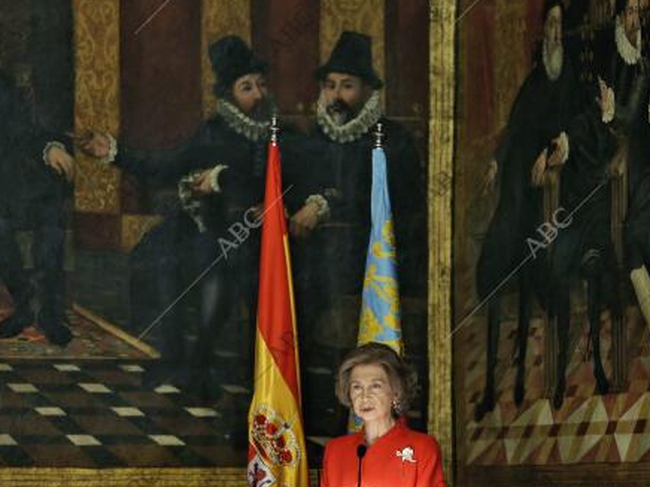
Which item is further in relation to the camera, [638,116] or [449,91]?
[449,91]

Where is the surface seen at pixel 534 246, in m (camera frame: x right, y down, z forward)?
(1.15, 0.02, 19.52)

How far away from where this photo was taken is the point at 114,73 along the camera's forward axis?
69.4 ft

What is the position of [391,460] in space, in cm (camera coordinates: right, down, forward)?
(31, 100, 1637)

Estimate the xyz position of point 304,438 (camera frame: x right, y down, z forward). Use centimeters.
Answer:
(-11, 112, 2032)

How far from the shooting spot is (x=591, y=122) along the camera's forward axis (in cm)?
1866

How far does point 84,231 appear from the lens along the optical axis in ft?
68.5

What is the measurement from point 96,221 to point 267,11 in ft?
5.82

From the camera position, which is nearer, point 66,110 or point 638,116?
point 638,116

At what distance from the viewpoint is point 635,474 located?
17.1 meters

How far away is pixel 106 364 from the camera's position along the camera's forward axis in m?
20.7

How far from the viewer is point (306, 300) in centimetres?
2127

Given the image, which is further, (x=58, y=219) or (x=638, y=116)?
(x=58, y=219)

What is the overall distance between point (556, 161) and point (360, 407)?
3299 millimetres

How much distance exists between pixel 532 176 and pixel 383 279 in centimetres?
137

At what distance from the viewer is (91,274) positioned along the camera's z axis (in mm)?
20843

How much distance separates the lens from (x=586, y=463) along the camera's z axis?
58.9 feet

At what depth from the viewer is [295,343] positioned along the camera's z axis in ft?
67.0

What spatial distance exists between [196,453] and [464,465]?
1564 mm

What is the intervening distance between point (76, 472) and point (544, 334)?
2.91 meters

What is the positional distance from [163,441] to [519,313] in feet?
7.69
